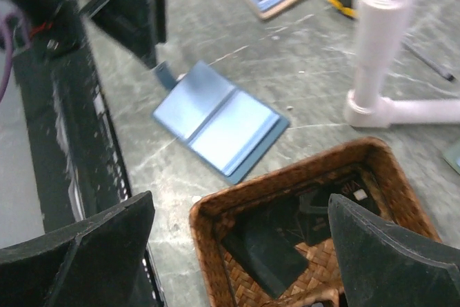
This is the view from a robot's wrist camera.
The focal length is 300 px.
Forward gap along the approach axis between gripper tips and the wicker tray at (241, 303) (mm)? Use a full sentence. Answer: The along-axis distance from the fingertips to the wicker tray at (241, 303) works out to 7 mm.
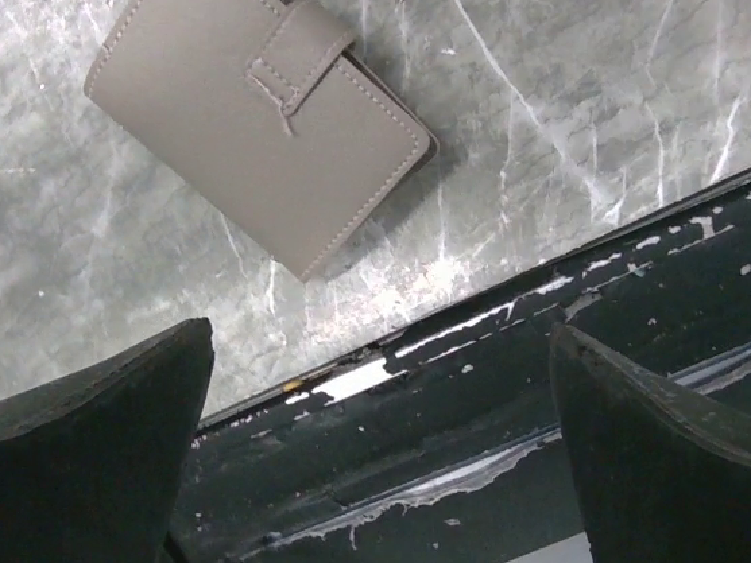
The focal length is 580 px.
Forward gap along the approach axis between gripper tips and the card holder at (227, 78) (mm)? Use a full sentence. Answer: The along-axis distance from the fingertips to the card holder at (227, 78) works out to 88 mm.
